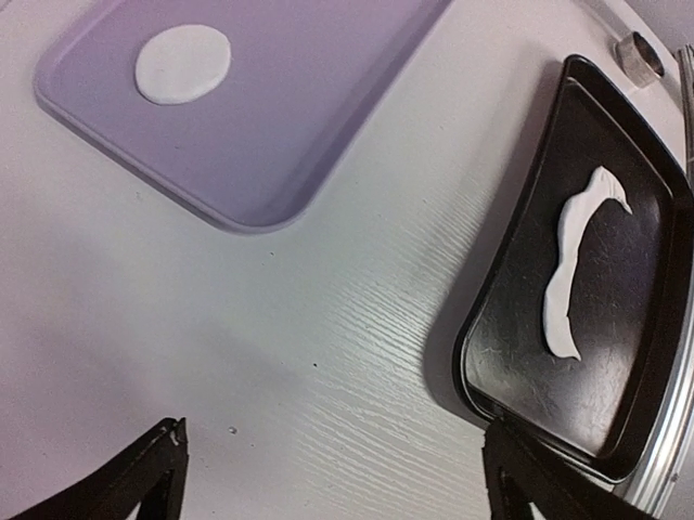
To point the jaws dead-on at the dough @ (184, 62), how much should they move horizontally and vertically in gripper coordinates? 9.9 cm to the left, 11.3 cm up
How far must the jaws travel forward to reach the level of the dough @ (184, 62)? Approx. 17.7 cm
